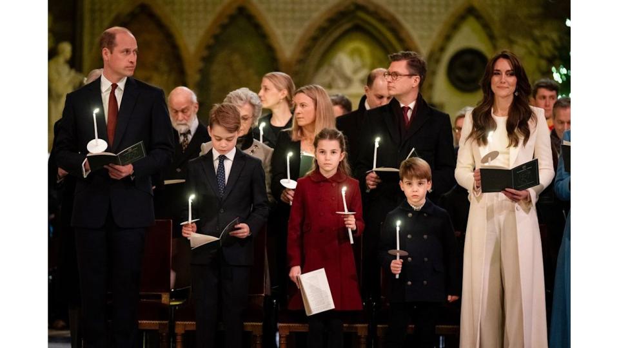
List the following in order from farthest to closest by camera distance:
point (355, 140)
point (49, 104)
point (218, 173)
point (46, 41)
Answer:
point (49, 104) → point (355, 140) → point (218, 173) → point (46, 41)

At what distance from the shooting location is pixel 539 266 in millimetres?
8586

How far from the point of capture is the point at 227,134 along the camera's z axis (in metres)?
9.02

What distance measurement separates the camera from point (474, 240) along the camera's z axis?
869 cm

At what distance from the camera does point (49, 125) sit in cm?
1914

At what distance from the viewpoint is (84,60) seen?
20.1 metres

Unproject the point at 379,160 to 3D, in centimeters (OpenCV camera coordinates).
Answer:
(42, -8, 977)

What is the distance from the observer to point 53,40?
19828 mm

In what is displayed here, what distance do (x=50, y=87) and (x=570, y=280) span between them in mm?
11680

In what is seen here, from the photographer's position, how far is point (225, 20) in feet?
68.4

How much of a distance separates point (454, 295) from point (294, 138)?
6.13 feet

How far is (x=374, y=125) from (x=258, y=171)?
1106mm

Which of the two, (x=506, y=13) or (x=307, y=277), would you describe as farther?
(x=506, y=13)

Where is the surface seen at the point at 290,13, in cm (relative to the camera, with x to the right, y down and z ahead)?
(-24, -203, 2086)

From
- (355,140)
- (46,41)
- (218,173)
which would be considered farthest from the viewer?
(355,140)

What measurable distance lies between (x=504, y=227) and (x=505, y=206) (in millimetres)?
118

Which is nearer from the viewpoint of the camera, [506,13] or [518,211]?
[518,211]

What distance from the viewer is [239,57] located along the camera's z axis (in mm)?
21000

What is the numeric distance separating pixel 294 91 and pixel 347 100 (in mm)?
2597

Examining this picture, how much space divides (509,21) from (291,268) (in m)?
11.9

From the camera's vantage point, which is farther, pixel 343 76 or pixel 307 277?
pixel 343 76

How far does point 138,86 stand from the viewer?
870 cm

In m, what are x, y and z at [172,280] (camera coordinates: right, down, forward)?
(-0.81, 0.63, 9.77)
